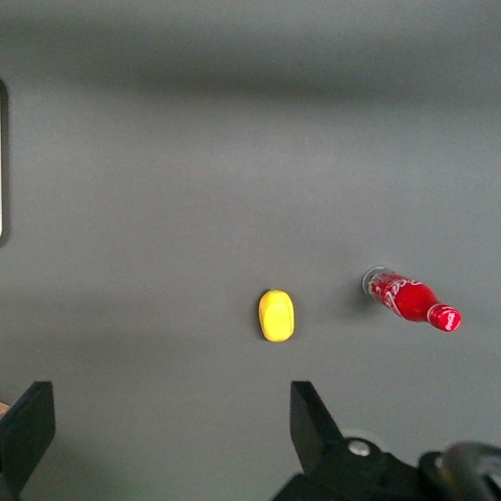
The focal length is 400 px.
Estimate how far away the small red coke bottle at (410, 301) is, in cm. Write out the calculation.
Physical size ≈ 4.9 cm
Endpoints: (403, 317), (420, 283)
Size in pixels = √((420 - 403)² + (317 - 283)²) = 38 px
Depth = focal length × physical size / size in pixels = 400 × 4.9 / 38 = 51.6 cm
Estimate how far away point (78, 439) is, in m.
0.664
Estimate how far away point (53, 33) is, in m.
0.573
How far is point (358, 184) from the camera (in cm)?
60.0
